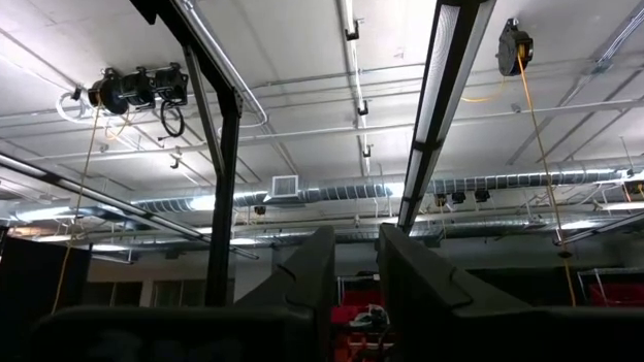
From the camera's viewpoint, the farther of the surface at (334, 189) and the surface at (403, 142) is the surface at (334, 189).
The range from the camera to the surface at (171, 194) is 13.9 feet.
In this image, the depth of the surface at (9, 328) is roughly 6.4 feet.
The surface at (8, 128) lies at roughly 10.2 feet from the camera.
